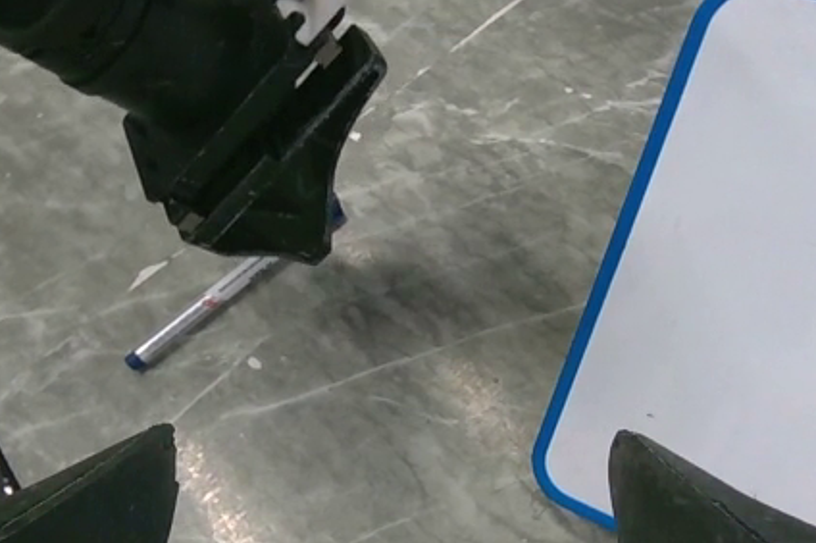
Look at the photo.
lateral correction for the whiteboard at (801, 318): Right.
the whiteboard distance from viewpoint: 26.5 cm.
